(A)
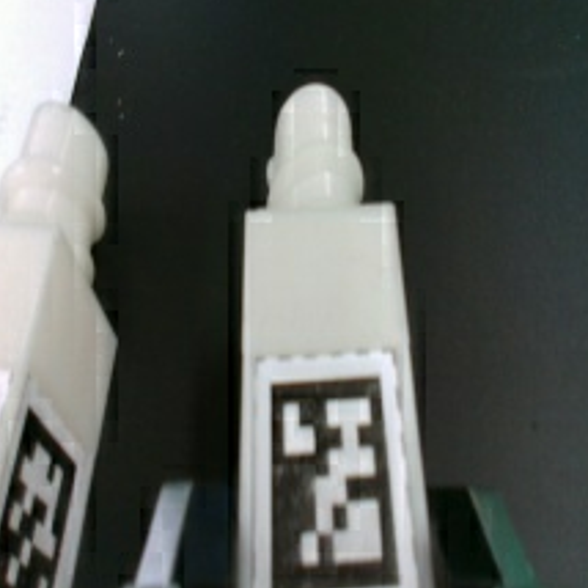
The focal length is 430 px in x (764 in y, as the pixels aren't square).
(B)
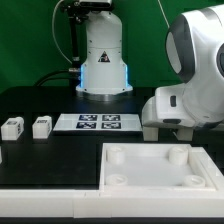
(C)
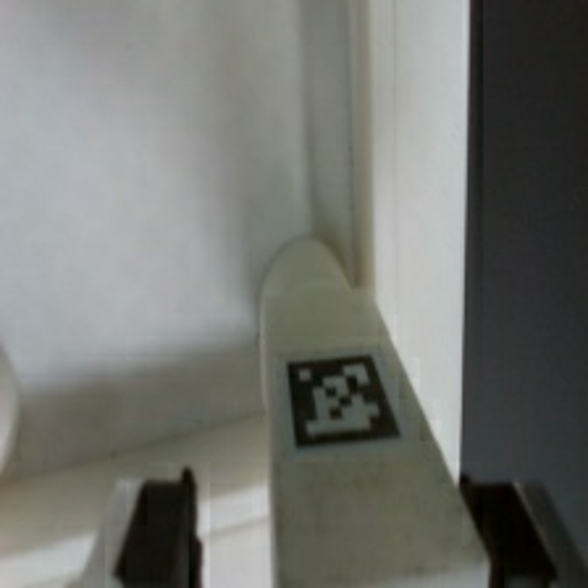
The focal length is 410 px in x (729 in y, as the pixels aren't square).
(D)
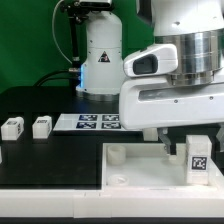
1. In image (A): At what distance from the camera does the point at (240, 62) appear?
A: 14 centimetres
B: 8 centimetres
A
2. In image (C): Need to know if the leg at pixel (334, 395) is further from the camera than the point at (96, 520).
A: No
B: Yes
A
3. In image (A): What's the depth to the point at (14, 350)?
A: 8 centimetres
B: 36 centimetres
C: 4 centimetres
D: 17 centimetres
A
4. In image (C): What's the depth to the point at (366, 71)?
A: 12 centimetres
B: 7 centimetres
A
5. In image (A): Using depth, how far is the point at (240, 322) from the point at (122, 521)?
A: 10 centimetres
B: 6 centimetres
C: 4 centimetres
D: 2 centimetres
C
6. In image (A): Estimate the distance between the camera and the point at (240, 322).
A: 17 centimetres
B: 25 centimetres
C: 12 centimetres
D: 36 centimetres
C
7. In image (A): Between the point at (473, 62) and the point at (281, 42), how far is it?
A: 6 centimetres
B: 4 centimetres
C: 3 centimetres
A
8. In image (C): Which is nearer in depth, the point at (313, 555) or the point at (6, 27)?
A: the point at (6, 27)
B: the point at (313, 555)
B
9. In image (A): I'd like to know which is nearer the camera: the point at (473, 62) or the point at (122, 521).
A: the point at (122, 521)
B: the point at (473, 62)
A
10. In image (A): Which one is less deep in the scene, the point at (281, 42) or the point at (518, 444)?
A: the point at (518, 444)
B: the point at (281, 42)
A
